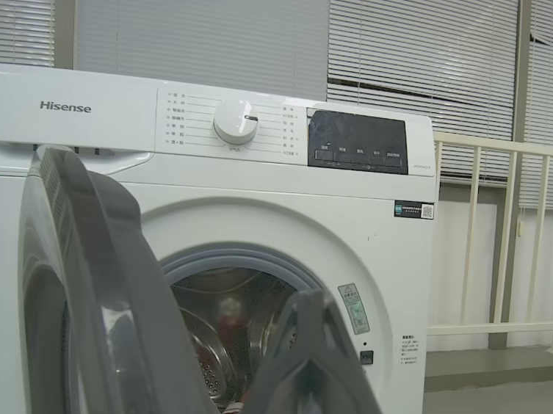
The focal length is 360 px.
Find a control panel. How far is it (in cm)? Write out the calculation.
Position in the image: (358, 139)
Edge pixels: (355, 170), (360, 114)
Size in pixels = √((360 - 355)² + (170 - 114)²) = 56 px
Real size ≈ 8.1 cm
Depth = focal length · real size / size in pixels = 360 · 8.1 / 56 = 52.1 cm
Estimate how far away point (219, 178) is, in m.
0.445
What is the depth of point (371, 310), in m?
0.508
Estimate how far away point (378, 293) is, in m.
0.501
